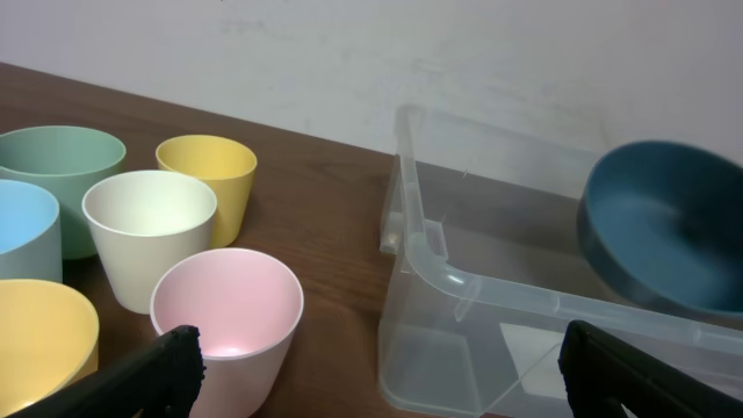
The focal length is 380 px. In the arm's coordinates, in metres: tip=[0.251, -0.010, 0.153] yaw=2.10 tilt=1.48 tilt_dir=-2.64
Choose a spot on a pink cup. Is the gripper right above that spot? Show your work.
Pink cup: at (228, 292)
Going straight down, the gripper lands: below the image
Error right in the image ≈ -0.064 m
Error up in the image ≈ 0.112 m
Image right, in the arm's axes = (cos(yaw), sin(yaw)) = (cos(2.10), sin(2.10)) = (-0.505, 0.863)
Image up, in the arm's axes = (-sin(yaw), cos(yaw)) = (-0.863, -0.505)
Move = error right × image right + error up × image up = -0.064 × (-0.505, 0.863) + 0.112 × (-0.863, -0.505) = (-0.064, -0.112) m
New position = tip + move = (0.251, -0.010) + (-0.064, -0.112) = (0.187, -0.122) m
Distance to move = √((-0.064)² + (-0.112)²) = 0.129 m
Lined up (within 0.02 m)? 0.129 ≥ 0.02, so no
